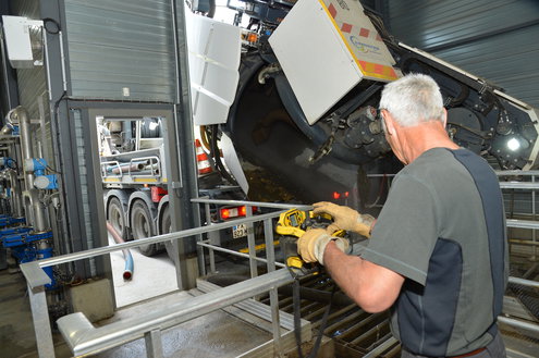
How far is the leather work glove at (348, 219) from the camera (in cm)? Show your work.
Opposite edges: (313, 210), (373, 225)
Actual size: about 20.9 cm
Size in the image = sqrt((373 - 313)^2 + (225 - 210)^2) = 62 px
Focal length: about 360 px
Distance from the camera = focal length * actual size / size in the image = 360 * 20.9 / 62 = 121.4 cm
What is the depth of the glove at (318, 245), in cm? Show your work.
Opposite edges: (297, 246), (349, 246)
Actual size: about 16.2 cm
Size in the image = 349 - 297 = 52 px
Distance from the camera = focal length * actual size / size in the image = 360 * 16.2 / 52 = 112.2 cm
